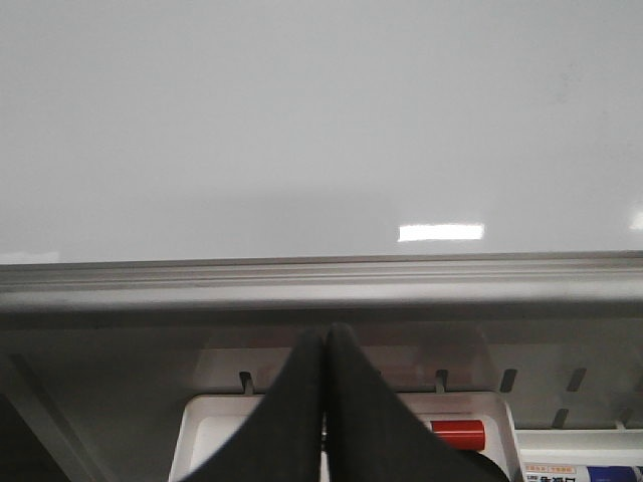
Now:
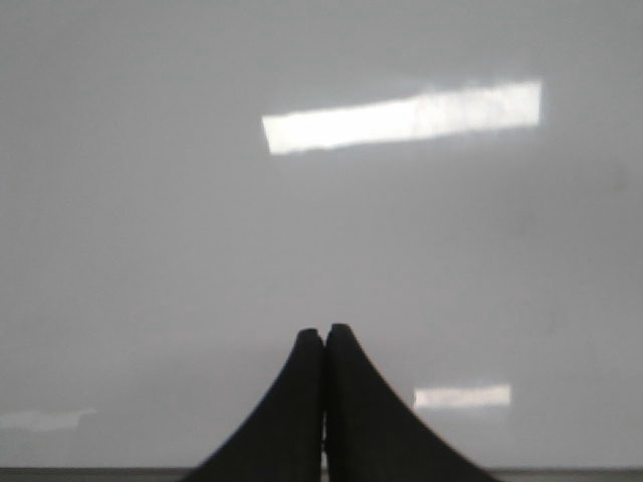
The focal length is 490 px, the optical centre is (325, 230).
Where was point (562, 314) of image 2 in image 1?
[581, 68]
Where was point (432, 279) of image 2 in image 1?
[428, 30]
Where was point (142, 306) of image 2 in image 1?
[68, 74]
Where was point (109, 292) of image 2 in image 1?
[25, 57]
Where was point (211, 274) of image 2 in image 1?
[150, 31]
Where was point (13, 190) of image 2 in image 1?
out of view
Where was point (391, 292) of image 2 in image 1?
[376, 48]
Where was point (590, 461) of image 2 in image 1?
[591, 230]
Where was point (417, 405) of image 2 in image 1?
[403, 179]
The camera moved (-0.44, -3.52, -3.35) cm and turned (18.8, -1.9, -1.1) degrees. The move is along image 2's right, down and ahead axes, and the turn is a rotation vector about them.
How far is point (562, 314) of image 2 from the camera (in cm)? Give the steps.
Same point in image 1: (581, 68)
Lens distortion: small
Corrected for the turn = (581, 68) rotated by (-18.8, 1.9, 1.1) degrees = (590, 238)
Disparity in y = 238 - 314 = -76 px
Pixels from centre = 238 - 230 = 8 px
Depth = (focal length * move down - pixels from centre * move ahead) / disparity = (490 * (-3.52) - 8 * (-3.35)) / (-76) = (-1724.8 - (-26.8)) / (-76) = -1698 / (-76) = 22.3 cm
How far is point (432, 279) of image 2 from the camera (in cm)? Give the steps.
Same point in image 1: (428, 30)
Lens distortion: small
Corrected for the turn = (428, 30) rotated by (-18.8, 1.9, 1.1) degrees = (439, 202)
Disparity in y = 202 - 279 = -77 px
Pixels from centre = 202 - 230 = -28 px
Depth = (focal length * move down - pixels from centre * move ahead) / disparity = (490 * (-3.52) - (-28) * (-3.35)) / (-77) = (-1724.8 - 93.8) / (-77) = -1818.6 / (-77) = 23.6 cm
